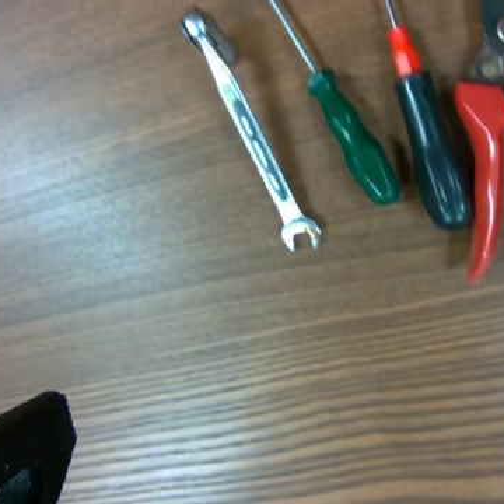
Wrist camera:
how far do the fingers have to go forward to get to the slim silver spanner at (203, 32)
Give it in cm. 16.0 cm
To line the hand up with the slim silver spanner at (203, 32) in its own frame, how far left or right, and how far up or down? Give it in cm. 4.1 cm to the left, 7.6 cm up
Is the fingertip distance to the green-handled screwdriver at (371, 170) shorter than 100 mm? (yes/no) No
